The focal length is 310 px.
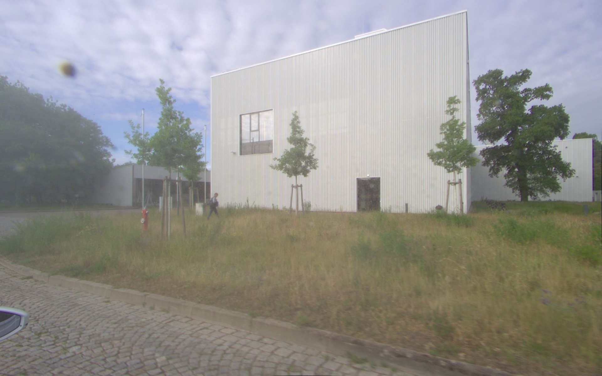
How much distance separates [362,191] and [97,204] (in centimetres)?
3349

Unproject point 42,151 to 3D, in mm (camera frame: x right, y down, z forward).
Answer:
(-30105, -4686, 35741)

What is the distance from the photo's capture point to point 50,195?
44.9 m

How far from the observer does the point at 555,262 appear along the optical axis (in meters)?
6.11

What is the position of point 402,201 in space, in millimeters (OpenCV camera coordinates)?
(8000, 614, 24315)

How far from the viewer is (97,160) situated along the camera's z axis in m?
43.9

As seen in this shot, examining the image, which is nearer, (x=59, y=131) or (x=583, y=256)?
(x=583, y=256)

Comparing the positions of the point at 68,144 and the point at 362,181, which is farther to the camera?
the point at 68,144

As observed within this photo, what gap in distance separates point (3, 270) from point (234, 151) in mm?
26546

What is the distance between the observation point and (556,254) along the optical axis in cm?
656

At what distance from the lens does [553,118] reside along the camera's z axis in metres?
47.4

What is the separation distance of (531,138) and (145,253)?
56.2 m

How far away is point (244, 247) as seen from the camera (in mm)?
8432

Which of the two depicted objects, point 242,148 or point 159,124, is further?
point 242,148

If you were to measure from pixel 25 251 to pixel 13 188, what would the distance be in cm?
3874

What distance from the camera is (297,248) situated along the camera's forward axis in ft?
26.1

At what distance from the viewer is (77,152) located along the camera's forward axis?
36.1 metres

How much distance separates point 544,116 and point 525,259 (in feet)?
196

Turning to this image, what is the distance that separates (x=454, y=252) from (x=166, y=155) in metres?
8.86

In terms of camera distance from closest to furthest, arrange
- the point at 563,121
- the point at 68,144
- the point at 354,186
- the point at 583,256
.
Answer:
the point at 583,256
the point at 354,186
the point at 68,144
the point at 563,121

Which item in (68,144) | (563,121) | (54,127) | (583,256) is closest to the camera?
(583,256)

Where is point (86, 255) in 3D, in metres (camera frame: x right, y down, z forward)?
(-4.76, 1.31, 6.82)

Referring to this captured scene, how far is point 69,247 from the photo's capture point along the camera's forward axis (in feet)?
28.9
